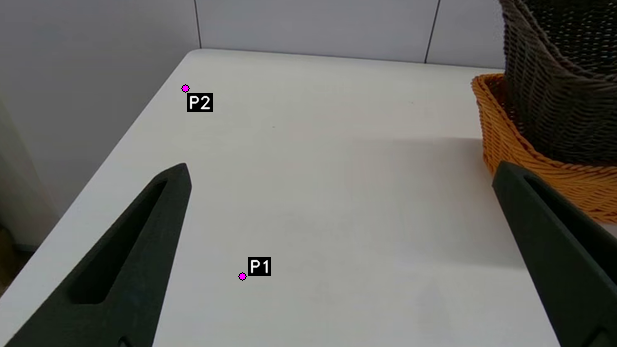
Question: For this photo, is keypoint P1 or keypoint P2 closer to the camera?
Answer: keypoint P1

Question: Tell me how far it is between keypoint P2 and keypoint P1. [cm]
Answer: 35.4 cm

